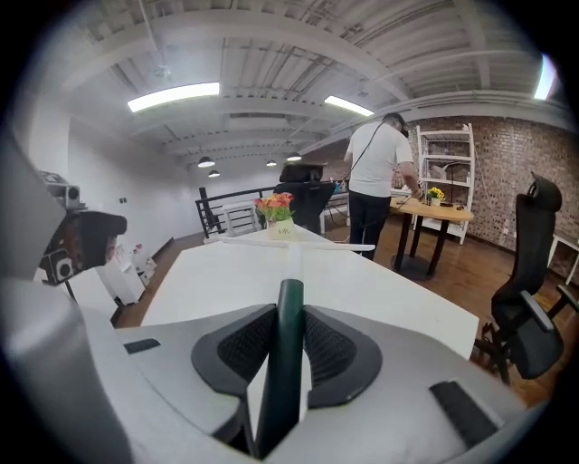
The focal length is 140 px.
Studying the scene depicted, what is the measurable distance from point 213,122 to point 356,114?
3616mm

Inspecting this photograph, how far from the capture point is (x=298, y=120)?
3095 mm

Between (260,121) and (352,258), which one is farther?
(260,121)

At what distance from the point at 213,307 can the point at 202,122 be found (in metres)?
3.971

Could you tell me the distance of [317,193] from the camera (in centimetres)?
97.1

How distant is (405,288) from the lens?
242 mm

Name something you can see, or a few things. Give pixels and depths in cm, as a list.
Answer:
- squeegee (290,298): 10.6 cm

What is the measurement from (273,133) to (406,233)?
439.4 cm

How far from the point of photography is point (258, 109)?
2.218 m

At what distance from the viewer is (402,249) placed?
125.5 cm

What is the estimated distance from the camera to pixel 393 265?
1.402 meters

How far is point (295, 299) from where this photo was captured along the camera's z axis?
106 millimetres

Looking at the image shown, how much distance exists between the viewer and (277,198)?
0.539 metres

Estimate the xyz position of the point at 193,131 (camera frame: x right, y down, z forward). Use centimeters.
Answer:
(-255.7, -265.3, 266.1)

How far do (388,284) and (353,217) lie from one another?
1129mm

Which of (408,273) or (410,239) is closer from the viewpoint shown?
(408,273)

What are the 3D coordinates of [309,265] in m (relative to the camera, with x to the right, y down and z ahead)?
(0.057, 0.095, 0.391)

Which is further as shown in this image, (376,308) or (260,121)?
(260,121)
